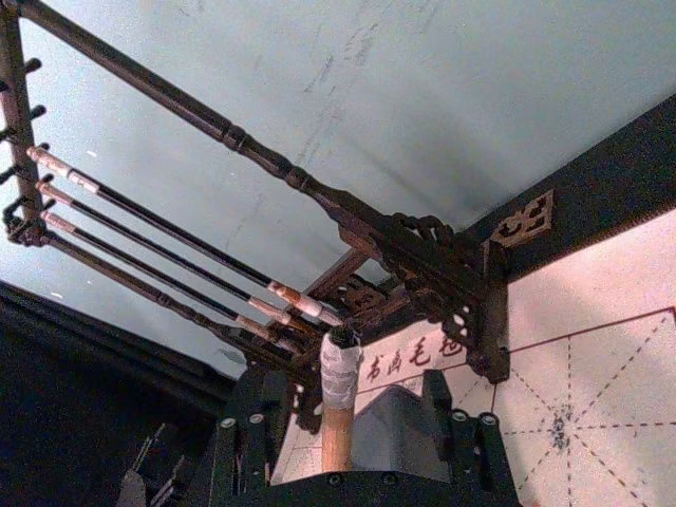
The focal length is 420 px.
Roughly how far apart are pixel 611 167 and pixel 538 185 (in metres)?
0.062

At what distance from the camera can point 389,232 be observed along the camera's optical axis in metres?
0.249

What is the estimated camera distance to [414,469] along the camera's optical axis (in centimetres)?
19.3

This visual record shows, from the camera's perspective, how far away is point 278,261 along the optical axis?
539 mm

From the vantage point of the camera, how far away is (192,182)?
458 mm

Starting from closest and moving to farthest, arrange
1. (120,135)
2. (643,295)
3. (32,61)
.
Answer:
(643,295) → (32,61) → (120,135)

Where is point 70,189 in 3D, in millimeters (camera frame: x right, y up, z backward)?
(-355, 86, -553)

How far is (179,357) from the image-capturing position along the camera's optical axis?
3.306 feet

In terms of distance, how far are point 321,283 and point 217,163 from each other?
0.193 m

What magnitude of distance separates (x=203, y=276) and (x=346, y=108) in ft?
0.577

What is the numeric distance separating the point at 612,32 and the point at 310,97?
200 mm

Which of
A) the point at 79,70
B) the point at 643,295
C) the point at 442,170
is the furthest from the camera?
the point at 79,70

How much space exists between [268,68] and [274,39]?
0.079 ft

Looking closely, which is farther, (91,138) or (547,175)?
(91,138)

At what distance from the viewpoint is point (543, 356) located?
0.746ft

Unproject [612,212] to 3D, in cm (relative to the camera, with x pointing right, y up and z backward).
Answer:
(15.9, 2.4, -23.6)

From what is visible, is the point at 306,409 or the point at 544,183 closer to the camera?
the point at 544,183

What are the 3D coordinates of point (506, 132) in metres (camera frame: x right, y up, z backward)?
(0.125, 0.089, -0.302)

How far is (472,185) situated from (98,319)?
3.111ft

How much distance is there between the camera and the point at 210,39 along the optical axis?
12.18 inches

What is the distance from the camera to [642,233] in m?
0.210

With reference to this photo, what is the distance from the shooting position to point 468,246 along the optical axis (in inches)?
11.57

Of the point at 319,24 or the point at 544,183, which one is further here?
the point at 544,183
